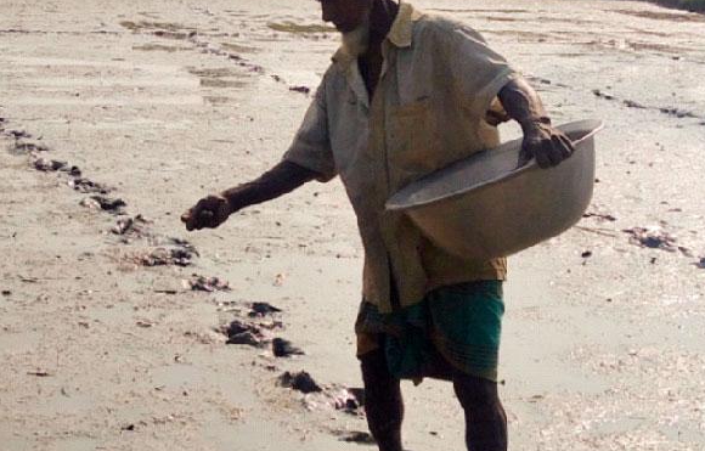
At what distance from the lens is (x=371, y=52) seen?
321 centimetres

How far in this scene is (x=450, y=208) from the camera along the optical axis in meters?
2.88

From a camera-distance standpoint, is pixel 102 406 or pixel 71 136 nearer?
pixel 102 406

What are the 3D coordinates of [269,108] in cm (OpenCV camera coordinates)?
(-65, -90, 1092)

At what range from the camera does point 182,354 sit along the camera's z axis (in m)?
4.63

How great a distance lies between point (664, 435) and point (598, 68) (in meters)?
12.3

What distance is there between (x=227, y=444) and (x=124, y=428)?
318 millimetres

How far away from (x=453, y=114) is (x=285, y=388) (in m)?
1.46

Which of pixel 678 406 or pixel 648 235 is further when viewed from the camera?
pixel 648 235

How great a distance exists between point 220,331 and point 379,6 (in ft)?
6.65

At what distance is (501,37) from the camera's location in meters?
20.3

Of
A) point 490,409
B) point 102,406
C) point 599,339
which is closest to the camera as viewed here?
point 490,409

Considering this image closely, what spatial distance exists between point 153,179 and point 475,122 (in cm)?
476

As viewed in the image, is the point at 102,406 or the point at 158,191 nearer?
the point at 102,406

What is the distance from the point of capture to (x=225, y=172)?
26.2ft

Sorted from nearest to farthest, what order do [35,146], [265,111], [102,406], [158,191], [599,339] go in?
[102,406], [599,339], [158,191], [35,146], [265,111]

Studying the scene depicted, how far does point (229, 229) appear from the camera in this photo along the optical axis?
6674 mm

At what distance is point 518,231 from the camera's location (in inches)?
116

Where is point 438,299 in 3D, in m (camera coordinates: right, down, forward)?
(0.20, 0.17, 3.20)

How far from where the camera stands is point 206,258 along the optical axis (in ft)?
19.8

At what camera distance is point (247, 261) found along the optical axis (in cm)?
601

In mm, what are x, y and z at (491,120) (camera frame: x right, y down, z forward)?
(332, -249, 3365)

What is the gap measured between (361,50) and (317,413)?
4.39ft
